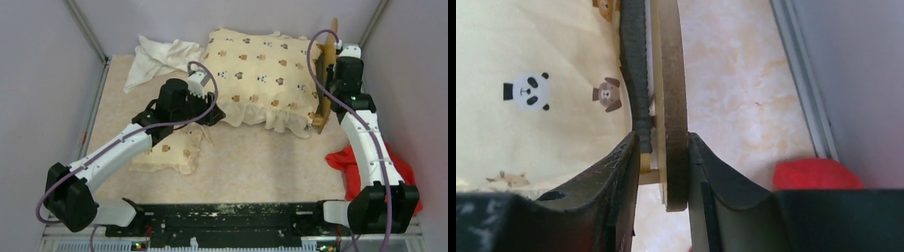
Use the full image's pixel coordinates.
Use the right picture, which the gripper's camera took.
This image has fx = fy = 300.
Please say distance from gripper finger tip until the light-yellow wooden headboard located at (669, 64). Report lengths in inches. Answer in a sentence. The gap between the jaw tips and the light-yellow wooden headboard located at (669, 64) is about 1.5 inches.
